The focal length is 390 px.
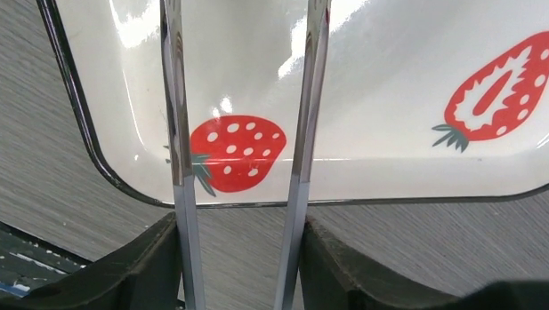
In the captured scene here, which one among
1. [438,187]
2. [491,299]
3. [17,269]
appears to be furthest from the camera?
[17,269]

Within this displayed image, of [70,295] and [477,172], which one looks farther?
[477,172]

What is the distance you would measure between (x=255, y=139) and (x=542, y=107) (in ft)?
0.487

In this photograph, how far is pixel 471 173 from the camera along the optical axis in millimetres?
227

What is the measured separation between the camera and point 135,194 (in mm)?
204

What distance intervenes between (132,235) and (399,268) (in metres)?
0.199

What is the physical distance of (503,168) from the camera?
22.8 centimetres

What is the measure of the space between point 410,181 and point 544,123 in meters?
0.074

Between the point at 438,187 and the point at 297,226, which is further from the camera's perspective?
the point at 438,187

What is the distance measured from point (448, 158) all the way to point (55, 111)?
0.215 m

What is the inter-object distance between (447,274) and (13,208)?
1.029 ft

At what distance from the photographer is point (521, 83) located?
0.653 ft

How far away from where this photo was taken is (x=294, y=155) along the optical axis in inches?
8.26

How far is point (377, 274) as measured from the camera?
0.087 metres

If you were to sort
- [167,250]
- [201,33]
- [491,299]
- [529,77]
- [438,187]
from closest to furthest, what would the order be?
[491,299], [167,250], [201,33], [529,77], [438,187]

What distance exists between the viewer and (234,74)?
18.3 cm

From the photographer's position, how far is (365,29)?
6.93 inches

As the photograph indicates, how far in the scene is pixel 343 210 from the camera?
25.2cm

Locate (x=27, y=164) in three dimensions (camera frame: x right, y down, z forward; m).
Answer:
(-0.141, 0.005, 0.209)

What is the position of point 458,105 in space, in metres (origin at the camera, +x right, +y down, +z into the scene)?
(0.093, -0.025, 0.204)

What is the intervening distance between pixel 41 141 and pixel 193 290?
0.448 ft

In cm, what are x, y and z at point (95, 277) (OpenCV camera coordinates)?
(-3.9, 2.7, 8.0)
